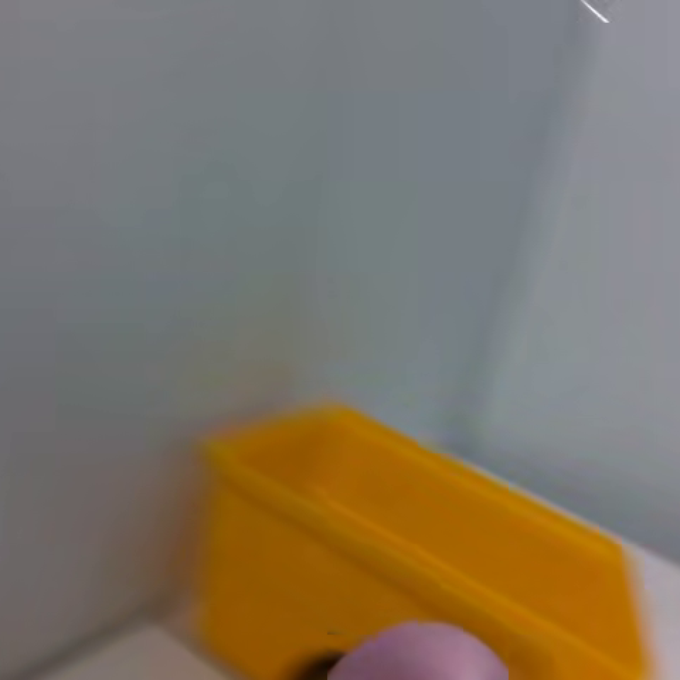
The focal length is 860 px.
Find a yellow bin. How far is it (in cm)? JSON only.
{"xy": [347, 531], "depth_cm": 40.4}
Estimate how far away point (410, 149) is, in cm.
55.7
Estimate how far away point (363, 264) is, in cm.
56.7
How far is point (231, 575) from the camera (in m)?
0.458
